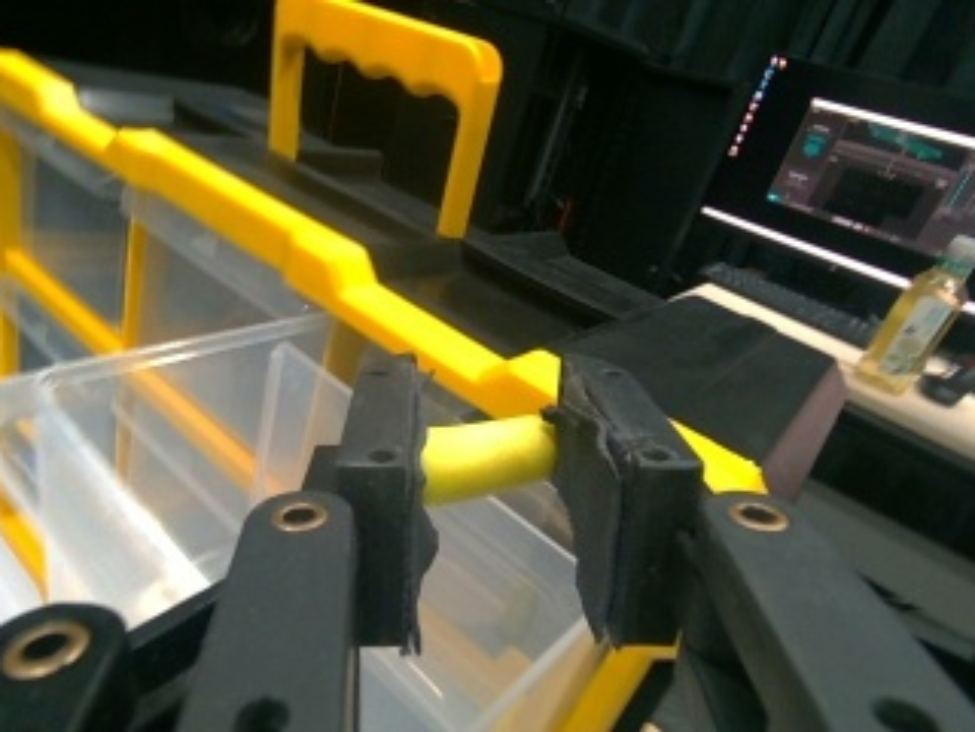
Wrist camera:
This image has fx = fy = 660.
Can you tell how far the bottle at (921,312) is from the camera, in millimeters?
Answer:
Roughly 959 millimeters from the viewpoint.
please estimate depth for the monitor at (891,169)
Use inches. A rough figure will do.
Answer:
The camera is 50 inches from the monitor at (891,169).
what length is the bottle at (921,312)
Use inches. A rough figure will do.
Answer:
It comes to about 10 inches.
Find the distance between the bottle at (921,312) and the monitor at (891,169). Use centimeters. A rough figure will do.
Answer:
approx 48 centimeters
